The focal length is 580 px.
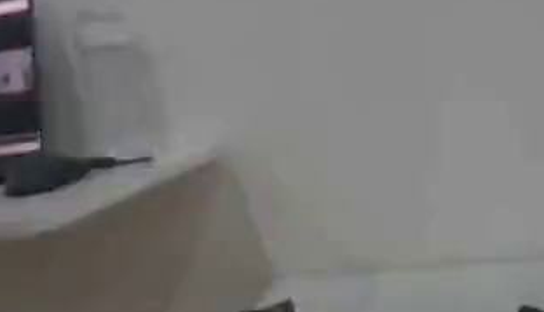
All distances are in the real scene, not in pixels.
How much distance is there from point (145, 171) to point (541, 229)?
515mm

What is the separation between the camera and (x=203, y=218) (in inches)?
35.75

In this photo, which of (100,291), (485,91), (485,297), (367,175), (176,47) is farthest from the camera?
(100,291)

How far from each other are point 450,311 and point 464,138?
9.31 inches

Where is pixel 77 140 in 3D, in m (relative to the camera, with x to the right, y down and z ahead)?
(-0.291, -0.023, 0.959)

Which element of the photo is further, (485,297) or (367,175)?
(367,175)

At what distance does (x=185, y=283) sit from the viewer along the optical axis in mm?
941

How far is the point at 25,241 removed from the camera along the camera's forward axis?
1.034m

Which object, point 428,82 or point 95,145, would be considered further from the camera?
point 95,145

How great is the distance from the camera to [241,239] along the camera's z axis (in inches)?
35.07

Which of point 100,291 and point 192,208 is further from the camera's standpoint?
point 100,291

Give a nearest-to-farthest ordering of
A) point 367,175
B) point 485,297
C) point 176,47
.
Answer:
point 485,297 → point 367,175 → point 176,47

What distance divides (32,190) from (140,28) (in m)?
0.312

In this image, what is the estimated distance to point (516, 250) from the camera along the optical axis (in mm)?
737

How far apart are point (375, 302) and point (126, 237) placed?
44.2cm

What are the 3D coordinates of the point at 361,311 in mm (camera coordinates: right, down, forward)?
(111, 190, 691)

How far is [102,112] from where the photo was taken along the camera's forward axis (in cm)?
91.2

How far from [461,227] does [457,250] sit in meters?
0.033

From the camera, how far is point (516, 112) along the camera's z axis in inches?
28.01

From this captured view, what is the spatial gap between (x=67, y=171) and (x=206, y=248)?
27.0 cm

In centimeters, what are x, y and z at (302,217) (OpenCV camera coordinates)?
(4.8, 9.0, 84.8)

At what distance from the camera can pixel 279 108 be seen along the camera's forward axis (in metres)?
0.832

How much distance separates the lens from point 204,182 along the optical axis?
35.26 inches
